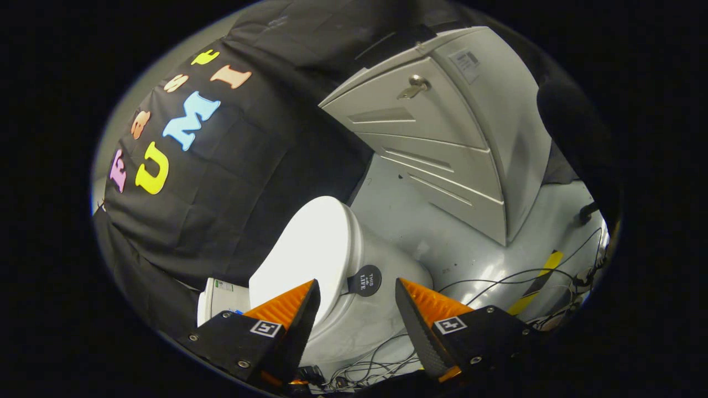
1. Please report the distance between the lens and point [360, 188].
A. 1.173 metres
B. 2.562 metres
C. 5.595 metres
A. 1.173 metres
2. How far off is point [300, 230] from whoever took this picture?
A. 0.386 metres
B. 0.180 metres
A. 0.386 metres
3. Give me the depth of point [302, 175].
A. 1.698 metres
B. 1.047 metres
B. 1.047 metres
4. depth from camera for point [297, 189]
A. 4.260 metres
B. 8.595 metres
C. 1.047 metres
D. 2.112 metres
C. 1.047 metres
